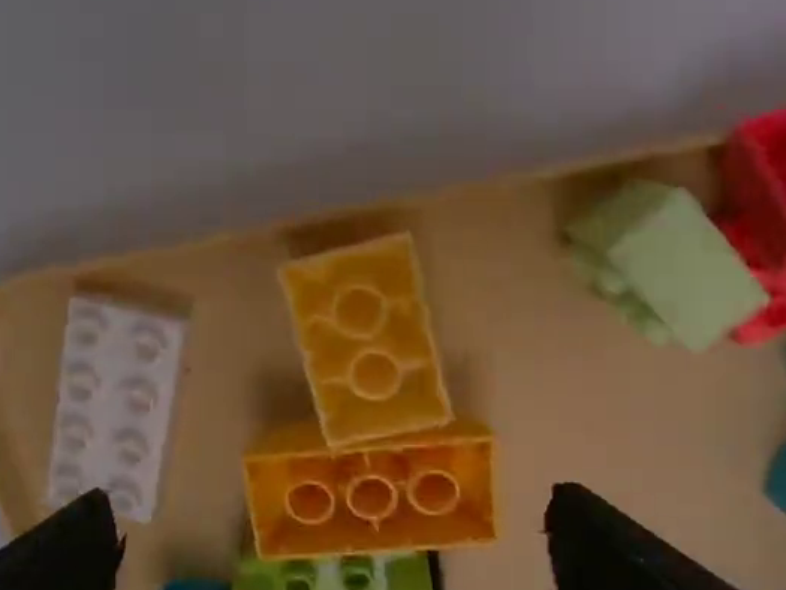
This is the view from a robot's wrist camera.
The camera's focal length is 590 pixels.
The span of the yellow block at <367, 345> along its longest direction is 4.7 cm.
The depth at the tray at <521, 363> is 16.6 cm.
The distance from the tray at <521, 363> to the yellow block at <367, 345> is 5.2 cm.
The camera sees the yellow block at <367, 345> at a depth of 14.1 cm.
Side to side, the width of the yellow block at <367, 345> is about 3.1 cm.
